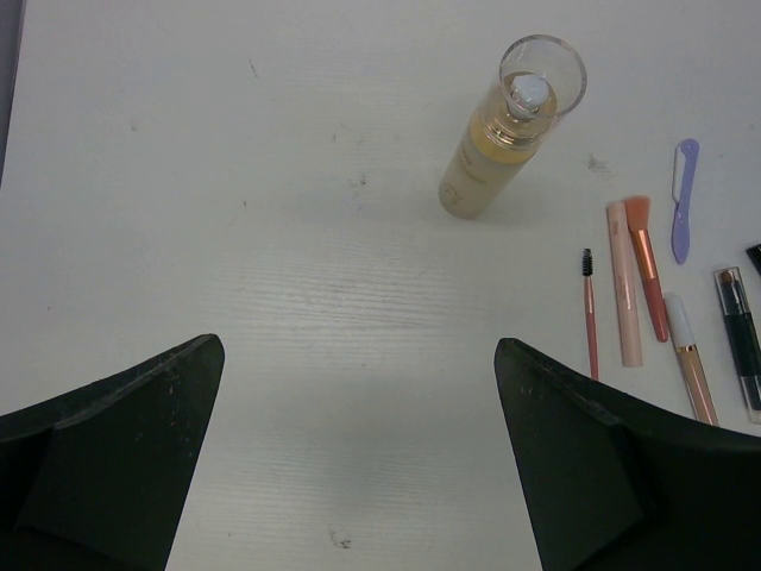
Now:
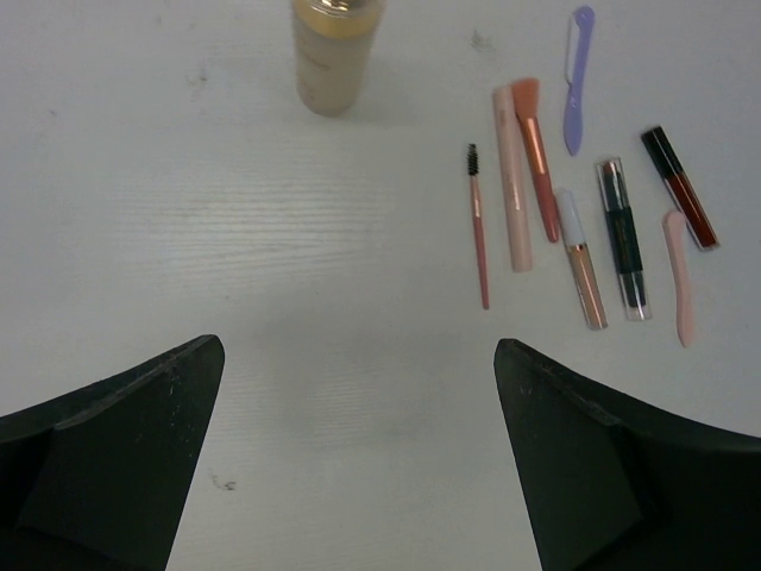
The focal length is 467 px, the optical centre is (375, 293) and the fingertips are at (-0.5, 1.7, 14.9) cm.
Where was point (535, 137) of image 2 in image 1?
[646, 246]
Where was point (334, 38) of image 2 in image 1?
[498, 162]
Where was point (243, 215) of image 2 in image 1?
[384, 295]
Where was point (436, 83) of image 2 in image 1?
[557, 196]
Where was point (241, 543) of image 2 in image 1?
out of view
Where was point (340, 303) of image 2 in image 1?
[461, 380]
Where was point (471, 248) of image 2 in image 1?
[584, 341]
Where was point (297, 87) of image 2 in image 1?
[440, 193]
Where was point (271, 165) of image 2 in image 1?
[412, 255]
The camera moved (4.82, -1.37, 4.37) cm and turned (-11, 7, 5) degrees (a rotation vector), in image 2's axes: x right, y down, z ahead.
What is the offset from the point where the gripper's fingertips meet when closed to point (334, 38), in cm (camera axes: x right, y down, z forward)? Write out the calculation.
In image 1: (498, 162)
Lens distortion: small
Corrected for the turn = (498, 162) rotated by (11, -7, -5) degrees = (429, 54)
Parallax in x = 429 - 334 = 95 px
Pixels from centre = 429 - 375 = 54 px
Depth = (focal length · move right - pixels from centre · move ahead) / parallax = (467 · 4.82 - 54 · 4.37) / 95 = (2250.94 - 235.98) / 95 = 2014.96 / 95 = 21.2 cm
Right of the camera = (x - centre x) · depth / focal length = (334 - 375) · 21.2 / 467 = -1.9 cm
Down from the camera = (y - centre y) · depth / focal length = (38 - 293) · 21.2 / 467 = -11.6 cm
Offset = (right, down, depth) - fingertips = (-1.9, -11.6, 21.2) - (-0.5, 1.7, 14.9) = (-1.4, -13.3, 6.3) cm
Between the fingers? no
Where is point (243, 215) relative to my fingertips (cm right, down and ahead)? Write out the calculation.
In image 1: (384, 295)
Lens distortion: small
Corrected for the turn = (384, 295) rotated by (11, -7, -5) degrees = (322, 206)
Parallax in x = 322 - 243 = 79 px
Pixels from centre = 322 - 375 = -53 px
Depth = (focal length · move right - pixels from centre · move ahead) / parallax = (467 · 4.82 - (-53) · 4.37) / 79 = (2250.94 - (-231.61)) / 79 = 2482.55 / 79 = 31.4 cm
Right of the camera = (x - centre x) · depth / focal length = (243 - 375) · 31.4 / 467 = -8.9 cm
Down from the camera = (y - centre y) · depth / focal length = (215 - 293) · 31.4 / 467 = -5.2 cm
Offset = (right, down, depth) - fingertips = (-8.9, -5.2, 31.4) - (-0.5, 1.7, 14.9) = (-8.4, -6.9, 16.5) cm
Between the fingers? no
